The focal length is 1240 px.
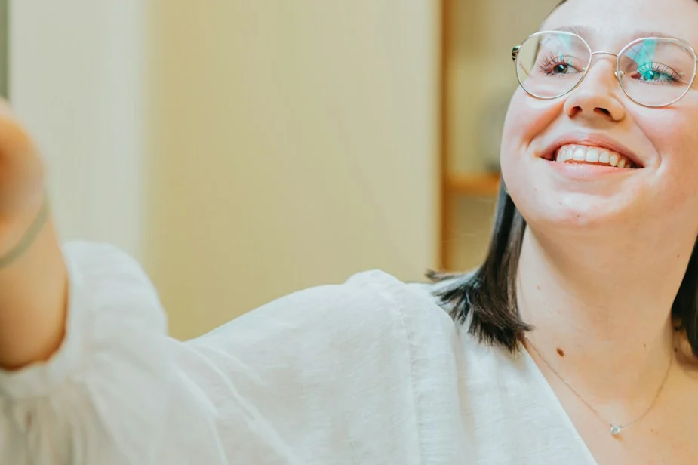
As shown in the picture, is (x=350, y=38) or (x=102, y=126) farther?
(x=350, y=38)

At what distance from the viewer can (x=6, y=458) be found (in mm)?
693

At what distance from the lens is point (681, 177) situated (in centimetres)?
123

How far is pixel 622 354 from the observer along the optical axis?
130 centimetres

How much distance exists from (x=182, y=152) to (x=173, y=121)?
0.23 feet

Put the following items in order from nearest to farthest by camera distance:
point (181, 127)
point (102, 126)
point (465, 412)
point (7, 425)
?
point (7, 425) < point (465, 412) < point (102, 126) < point (181, 127)

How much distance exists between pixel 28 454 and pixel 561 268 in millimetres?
691

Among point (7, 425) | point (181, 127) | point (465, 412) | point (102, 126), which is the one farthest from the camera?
point (181, 127)

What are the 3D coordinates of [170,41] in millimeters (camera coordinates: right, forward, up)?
(-389, 2720, 417)

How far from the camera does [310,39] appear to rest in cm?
273

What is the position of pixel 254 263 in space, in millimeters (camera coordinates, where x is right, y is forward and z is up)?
(-207, 2722, -67)

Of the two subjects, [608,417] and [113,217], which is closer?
[608,417]

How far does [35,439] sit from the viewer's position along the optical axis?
2.26 feet

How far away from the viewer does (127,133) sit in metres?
2.12

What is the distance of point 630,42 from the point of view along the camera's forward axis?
1.26 metres

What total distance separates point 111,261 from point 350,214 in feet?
6.59

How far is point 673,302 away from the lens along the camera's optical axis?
4.72 ft

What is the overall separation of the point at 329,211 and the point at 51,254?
208 cm

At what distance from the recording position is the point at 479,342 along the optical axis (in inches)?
48.5

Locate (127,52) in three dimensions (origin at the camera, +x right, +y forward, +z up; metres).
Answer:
(-0.38, 2.13, 0.31)

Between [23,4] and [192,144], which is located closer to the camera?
[23,4]

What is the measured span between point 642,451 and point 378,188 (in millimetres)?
1494

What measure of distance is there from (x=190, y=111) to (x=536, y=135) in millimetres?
1594
